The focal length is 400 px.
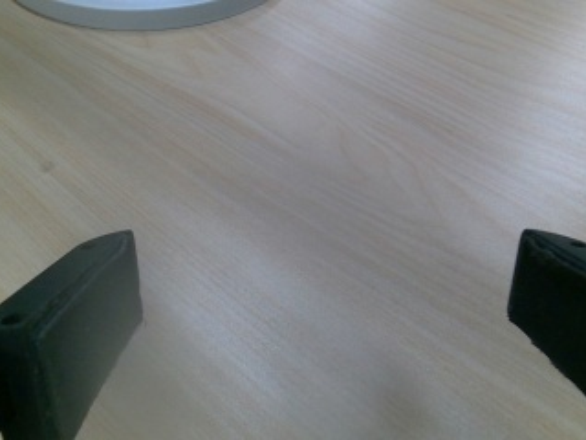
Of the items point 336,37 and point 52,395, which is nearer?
point 52,395

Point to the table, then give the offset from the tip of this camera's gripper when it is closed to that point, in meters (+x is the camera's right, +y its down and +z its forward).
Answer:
[325,310], offset (0.004, 0.026, 0.029)

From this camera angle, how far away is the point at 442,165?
0.607 feet

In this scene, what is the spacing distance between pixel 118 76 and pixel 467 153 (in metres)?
0.180

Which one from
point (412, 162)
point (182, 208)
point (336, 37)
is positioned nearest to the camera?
point (182, 208)

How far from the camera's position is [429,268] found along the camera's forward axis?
6.07 inches

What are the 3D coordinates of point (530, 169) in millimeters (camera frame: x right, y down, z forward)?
(111, -24, 188)

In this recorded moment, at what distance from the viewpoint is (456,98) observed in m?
0.214

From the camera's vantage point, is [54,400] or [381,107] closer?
[54,400]

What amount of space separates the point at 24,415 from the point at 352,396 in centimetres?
9.4

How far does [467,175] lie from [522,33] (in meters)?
0.140

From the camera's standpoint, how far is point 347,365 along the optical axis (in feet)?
0.432

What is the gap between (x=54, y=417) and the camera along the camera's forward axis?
6.1cm

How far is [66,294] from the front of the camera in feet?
0.218

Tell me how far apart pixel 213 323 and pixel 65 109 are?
5.19 inches

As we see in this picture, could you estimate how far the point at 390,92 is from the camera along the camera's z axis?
0.212 metres

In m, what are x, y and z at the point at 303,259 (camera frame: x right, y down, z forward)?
(0.004, 0.015, 0.153)

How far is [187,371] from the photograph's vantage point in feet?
0.416
